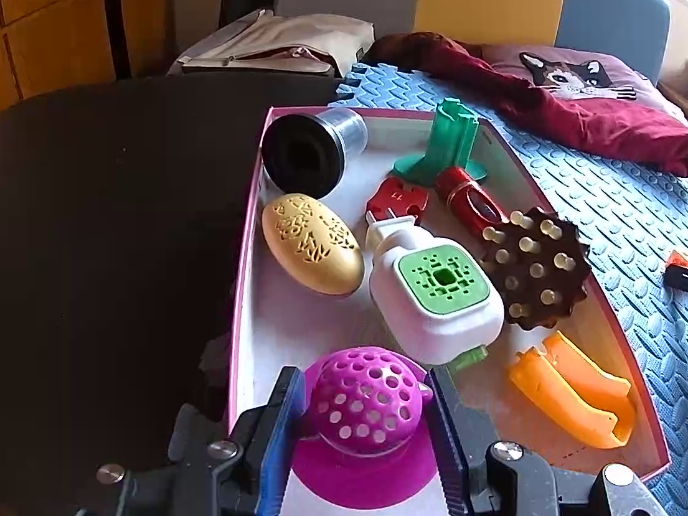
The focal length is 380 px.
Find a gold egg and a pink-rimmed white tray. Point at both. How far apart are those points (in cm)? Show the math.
Gold egg: at (313, 253), depth ≈ 18.6 cm
Pink-rimmed white tray: at (245, 315), depth ≈ 16.7 cm
Gap across the image ≈ 4.1 cm
Depth gap = 18.6 − 16.7 = 1.9 cm
Total distance = √(gap across the image² + depth gap²) = √(4.1² + 1.9²) = 4.5 cm
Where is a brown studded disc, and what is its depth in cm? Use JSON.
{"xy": [537, 268], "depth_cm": 17.2}
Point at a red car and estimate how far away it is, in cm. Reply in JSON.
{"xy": [469, 203], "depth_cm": 23.5}
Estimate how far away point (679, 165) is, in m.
0.369
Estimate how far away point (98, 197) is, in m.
0.271
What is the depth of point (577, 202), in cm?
29.9
